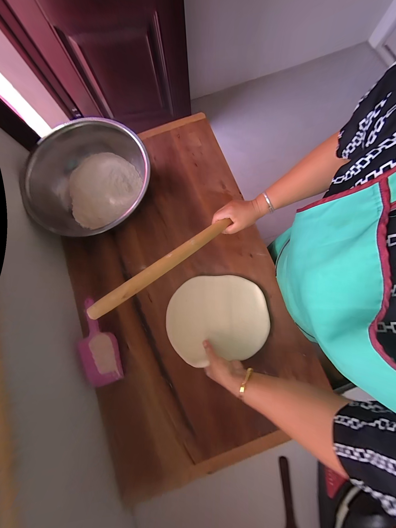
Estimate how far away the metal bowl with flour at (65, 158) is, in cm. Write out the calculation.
Edge pixels: (19, 178), (149, 178)
Physical size: about 38.5 cm
Apparent size = 149 - 19 = 130 px
Focal length: about 170 px
Depth = focal length * physical size / apparent size = 170 * 38.5 / 130 = 50.3 cm
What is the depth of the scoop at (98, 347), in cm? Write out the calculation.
Edge pixels: (87, 316), (104, 385)
Physical size: about 19.6 cm
Apparent size = sqrt((104 - 87)^2 + (385 - 316)^2) = 71 px
Depth = focal length * physical size / apparent size = 170 * 19.6 / 71 = 46.9 cm
